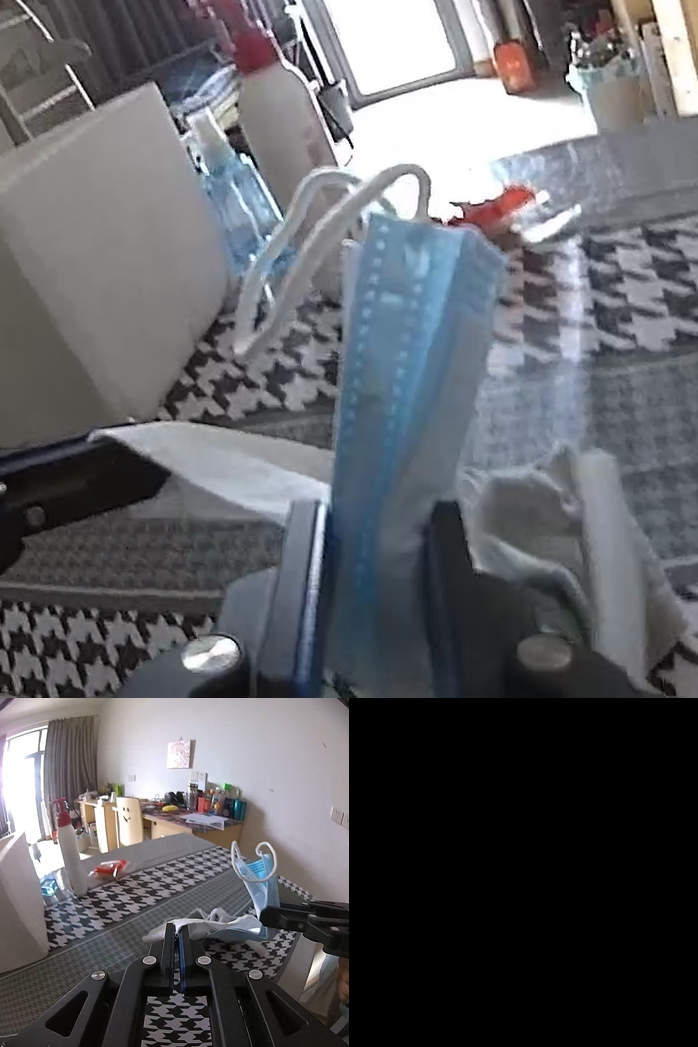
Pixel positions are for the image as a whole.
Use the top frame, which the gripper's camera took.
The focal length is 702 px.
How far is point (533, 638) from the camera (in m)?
0.079
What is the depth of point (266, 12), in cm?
350.3
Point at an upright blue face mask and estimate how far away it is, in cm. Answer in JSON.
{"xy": [413, 387], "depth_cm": 10.5}
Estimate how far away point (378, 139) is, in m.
3.292
